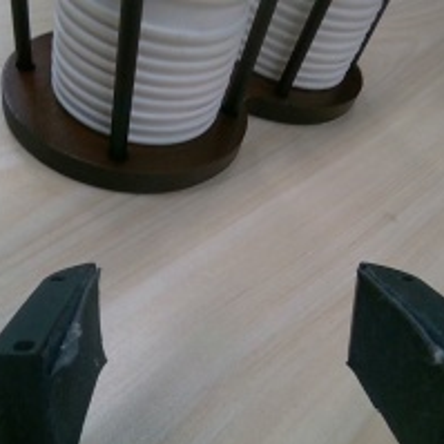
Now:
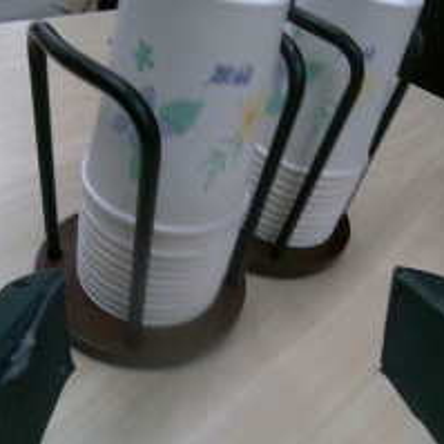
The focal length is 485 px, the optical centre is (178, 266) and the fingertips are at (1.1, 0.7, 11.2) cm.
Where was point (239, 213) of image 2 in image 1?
[242, 24]
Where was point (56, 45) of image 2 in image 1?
out of view
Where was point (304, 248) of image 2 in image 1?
[312, 90]
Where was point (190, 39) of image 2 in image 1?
out of view
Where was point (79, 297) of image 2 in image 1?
[55, 110]
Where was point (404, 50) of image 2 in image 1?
out of view
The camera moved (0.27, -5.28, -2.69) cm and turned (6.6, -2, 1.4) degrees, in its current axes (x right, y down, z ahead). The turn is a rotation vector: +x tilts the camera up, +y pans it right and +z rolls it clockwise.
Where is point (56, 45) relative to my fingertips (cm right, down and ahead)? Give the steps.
Match in image 1: out of view, so can't triangulate
Depth by eye ≈ 14.1 cm
Right of the camera = (x - centre x) * depth / focal length = (56 - 178) * 14.1 / 485 = -3.5 cm
Down from the camera = (y - centre y) * depth / focal length = (45 - 266) * 14.1 / 485 = -6.4 cm
From the fingertips = (right, down, depth) - fingertips = (-3.5, -6.4, 14.1) - (1.1, 0.7, 11.2) = (-4.6, -7.1, 2.9) cm
Would closing now pinch that exact spot? no
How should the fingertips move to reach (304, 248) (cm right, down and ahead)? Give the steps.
Match in image 1: (312, 90)
Lens distortion: small
With the camera's turn undone = (312, 90) rotated by (-6.6, 2, -1.4) degrees = (322, 146)
Shift in y = 146 - 248 = -102 px
Pixels from centre = 146 - 266 = -120 px
Depth = (focal length * move down - pixels from centre * move ahead) / shift = (485 * (-5.28) - (-120) * (-2.69)) / (-102) = (-2560.8 - 322.8) / (-102) = -2883.6 / (-102) = 28.3 cm
Right of the camera = (x - centre x) * depth / focal length = (304 - 178) * 28.3 / 485 = 7.4 cm
Down from the camera = (y - centre y) * depth / focal length = (248 - 266) * 28.3 / 485 = -1.1 cm
From the fingertips = (right, down, depth) - fingertips = (7.4, -1.1, 28.3) - (1.1, 0.7, 11.2) = (6.3, -1.8, 17.1) cm
Would closing now pinch that exact spot? no
